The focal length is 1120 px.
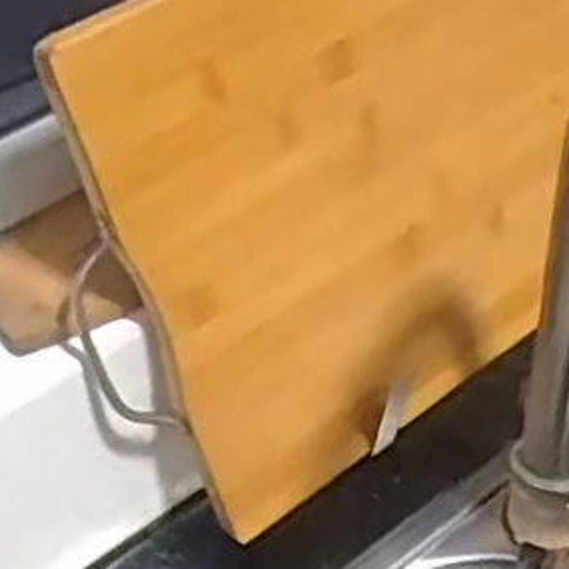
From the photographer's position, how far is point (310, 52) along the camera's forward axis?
21.03 inches

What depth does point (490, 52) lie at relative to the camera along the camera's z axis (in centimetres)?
61.0

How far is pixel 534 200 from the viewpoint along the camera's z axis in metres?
0.669

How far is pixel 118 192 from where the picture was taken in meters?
0.499

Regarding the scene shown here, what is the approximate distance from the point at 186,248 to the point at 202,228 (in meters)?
0.012

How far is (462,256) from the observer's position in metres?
0.652

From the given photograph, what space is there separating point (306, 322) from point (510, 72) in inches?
7.16

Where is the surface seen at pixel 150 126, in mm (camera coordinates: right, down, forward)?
(-59, -69, 491)

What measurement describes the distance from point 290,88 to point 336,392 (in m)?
0.175

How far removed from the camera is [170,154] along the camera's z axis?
502 mm

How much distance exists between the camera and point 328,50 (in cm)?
54.1

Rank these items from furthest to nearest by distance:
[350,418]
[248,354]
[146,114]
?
[350,418]
[248,354]
[146,114]

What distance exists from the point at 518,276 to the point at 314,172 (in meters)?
0.182

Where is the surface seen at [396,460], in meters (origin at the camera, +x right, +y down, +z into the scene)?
(0.074, 0.117, 0.748)

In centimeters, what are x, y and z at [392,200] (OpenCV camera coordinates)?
(5.8, -4.5, 60.6)

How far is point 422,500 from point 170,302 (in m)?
0.294

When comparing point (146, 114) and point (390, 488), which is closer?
point (146, 114)

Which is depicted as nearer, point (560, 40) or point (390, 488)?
point (560, 40)

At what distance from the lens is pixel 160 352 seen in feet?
1.808

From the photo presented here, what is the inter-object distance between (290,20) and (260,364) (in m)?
0.173

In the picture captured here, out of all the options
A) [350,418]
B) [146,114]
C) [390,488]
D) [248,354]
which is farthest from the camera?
[390,488]

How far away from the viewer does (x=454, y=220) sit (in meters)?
0.640
